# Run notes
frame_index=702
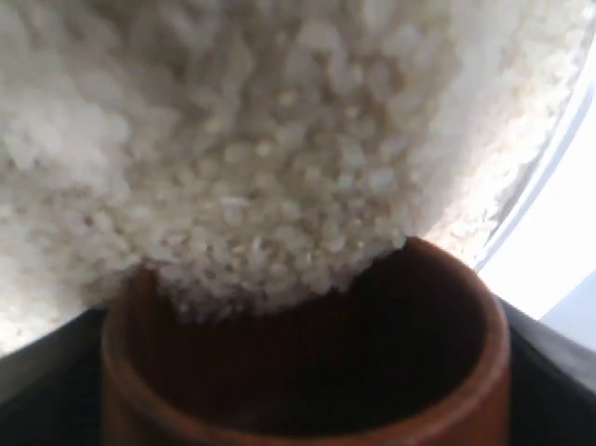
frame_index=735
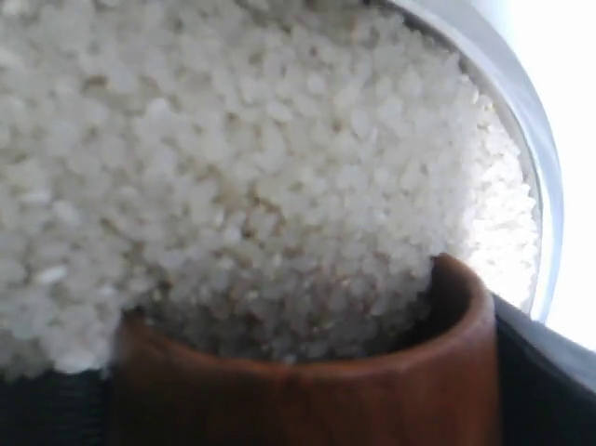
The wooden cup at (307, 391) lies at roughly 6.4 centimetres from the camera.
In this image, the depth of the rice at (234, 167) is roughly 8.3 centimetres.
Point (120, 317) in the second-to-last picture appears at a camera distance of 8.5 centimetres.
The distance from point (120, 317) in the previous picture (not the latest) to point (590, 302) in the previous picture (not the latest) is 50.1 centimetres.
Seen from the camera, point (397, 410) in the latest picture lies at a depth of 6.7 centimetres.
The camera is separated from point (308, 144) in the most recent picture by 9.0 centimetres.
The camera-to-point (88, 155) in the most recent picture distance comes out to 7.3 centimetres.
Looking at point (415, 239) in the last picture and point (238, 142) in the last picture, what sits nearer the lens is point (238, 142) in the last picture.
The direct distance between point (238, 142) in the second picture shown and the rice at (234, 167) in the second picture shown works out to 0.5 centimetres.
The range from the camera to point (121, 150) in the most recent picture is 7.4 centimetres.
